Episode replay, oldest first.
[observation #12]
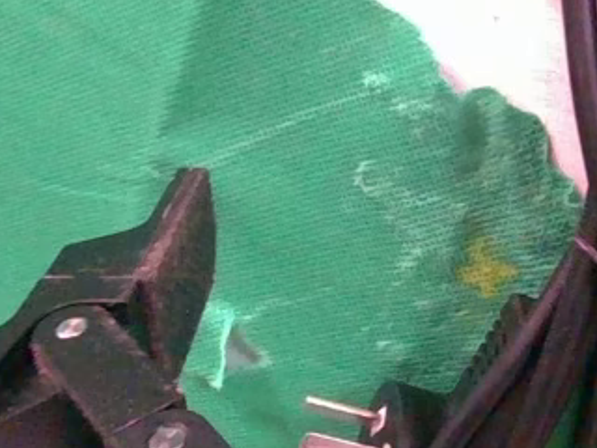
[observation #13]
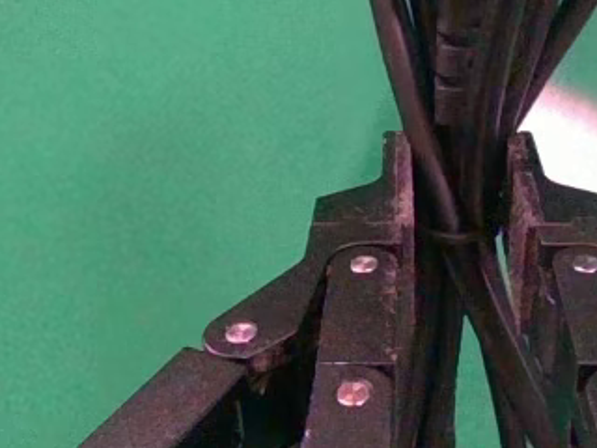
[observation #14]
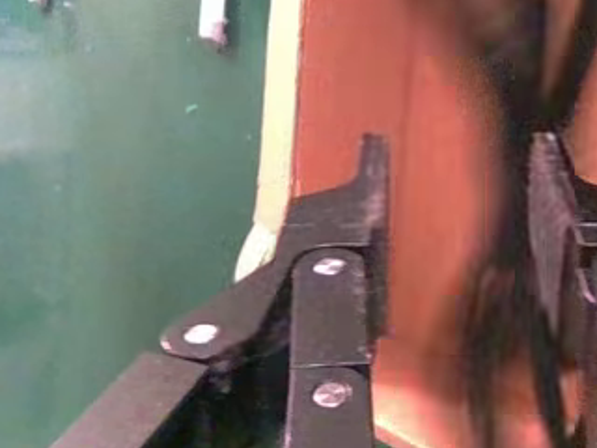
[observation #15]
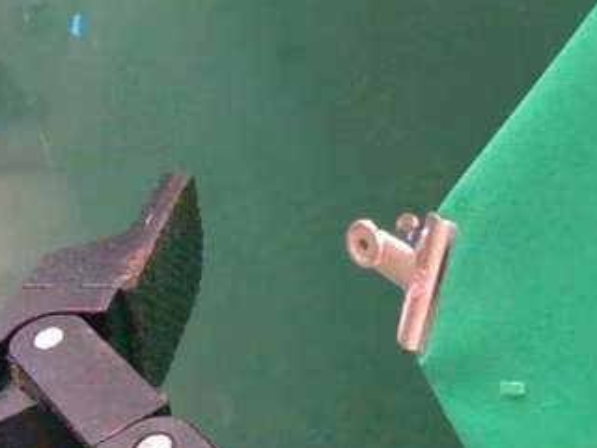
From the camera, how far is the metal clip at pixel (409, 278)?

about 42.7 centimeters

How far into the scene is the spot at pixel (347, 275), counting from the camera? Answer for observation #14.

about 11.6 centimeters

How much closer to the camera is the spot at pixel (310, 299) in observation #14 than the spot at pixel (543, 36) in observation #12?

4.1 centimeters

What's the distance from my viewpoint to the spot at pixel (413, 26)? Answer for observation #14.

about 28.7 centimeters

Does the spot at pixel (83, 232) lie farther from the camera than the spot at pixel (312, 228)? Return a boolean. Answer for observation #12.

true

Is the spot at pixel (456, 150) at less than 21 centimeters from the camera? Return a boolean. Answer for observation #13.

true

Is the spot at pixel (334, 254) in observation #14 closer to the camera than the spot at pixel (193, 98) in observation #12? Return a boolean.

true

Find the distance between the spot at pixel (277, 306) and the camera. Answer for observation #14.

about 11.5 centimeters

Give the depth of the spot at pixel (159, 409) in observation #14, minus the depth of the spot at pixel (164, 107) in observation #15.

-60.5 centimeters

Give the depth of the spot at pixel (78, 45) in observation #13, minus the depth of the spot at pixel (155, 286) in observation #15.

15.5 centimeters

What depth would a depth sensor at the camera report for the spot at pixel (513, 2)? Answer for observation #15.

about 34.8 centimeters

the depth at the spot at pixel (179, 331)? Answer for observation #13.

about 29.8 centimeters

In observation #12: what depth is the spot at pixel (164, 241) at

about 13.6 centimeters

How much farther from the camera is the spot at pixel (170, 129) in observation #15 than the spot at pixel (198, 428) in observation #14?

59.5 centimeters

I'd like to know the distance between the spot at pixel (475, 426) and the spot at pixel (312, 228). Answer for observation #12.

about 6.2 centimeters

